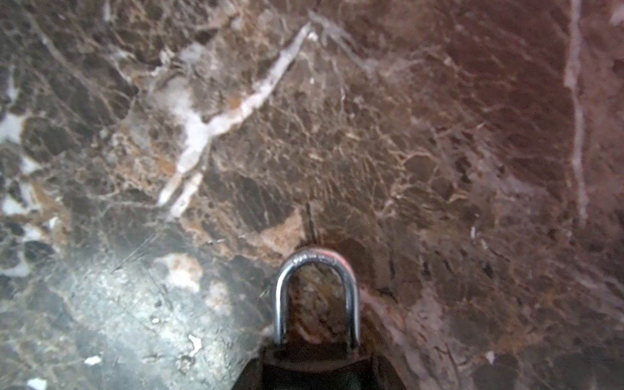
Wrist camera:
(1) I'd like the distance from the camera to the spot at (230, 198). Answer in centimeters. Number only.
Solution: 9.4
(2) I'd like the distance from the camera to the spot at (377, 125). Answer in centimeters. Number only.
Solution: 9.3
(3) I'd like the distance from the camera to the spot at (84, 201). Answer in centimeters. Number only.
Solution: 9.4
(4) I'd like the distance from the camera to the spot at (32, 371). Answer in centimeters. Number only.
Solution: 9.5
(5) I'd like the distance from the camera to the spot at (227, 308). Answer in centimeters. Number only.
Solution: 9.5
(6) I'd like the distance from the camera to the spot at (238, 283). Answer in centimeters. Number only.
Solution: 9.5
